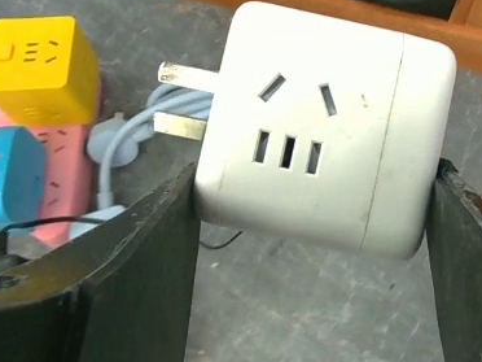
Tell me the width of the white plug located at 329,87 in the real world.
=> 5.6 centimetres
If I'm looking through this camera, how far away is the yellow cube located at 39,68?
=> 38.0 centimetres
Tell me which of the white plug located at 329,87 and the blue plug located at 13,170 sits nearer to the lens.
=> the white plug
